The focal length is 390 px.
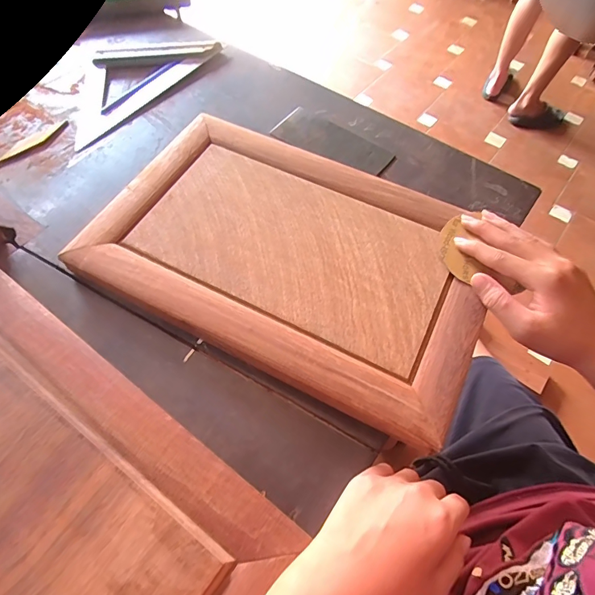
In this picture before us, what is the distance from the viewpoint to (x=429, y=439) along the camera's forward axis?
11.60 inches

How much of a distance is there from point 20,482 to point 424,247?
376mm

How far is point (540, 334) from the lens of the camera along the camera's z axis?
323 millimetres

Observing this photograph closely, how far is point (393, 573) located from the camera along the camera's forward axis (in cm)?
23.4

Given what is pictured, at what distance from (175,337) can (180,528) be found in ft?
0.518

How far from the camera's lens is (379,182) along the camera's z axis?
41.6cm

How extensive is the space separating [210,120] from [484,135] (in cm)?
172.4

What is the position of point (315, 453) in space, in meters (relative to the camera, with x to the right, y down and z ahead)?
(0.014, 0.123, 0.311)

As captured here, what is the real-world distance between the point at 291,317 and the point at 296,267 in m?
0.052

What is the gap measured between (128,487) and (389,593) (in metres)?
0.180

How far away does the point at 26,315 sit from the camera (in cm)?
33.8

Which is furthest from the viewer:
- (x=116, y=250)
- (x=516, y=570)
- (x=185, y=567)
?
(x=116, y=250)

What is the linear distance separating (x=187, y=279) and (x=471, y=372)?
45.3 centimetres

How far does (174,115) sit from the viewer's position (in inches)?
20.34

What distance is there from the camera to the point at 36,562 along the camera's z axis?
25.0 cm

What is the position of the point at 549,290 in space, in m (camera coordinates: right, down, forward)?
(0.204, -0.005, 0.319)

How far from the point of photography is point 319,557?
0.240 m

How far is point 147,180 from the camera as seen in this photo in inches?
16.38

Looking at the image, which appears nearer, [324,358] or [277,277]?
[324,358]

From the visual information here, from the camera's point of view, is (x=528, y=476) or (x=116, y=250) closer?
(x=116, y=250)

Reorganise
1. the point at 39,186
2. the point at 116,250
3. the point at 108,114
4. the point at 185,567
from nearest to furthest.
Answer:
the point at 185,567, the point at 116,250, the point at 39,186, the point at 108,114

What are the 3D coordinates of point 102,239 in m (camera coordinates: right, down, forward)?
(-0.188, -0.056, 0.380)

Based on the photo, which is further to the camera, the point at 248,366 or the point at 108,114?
the point at 108,114
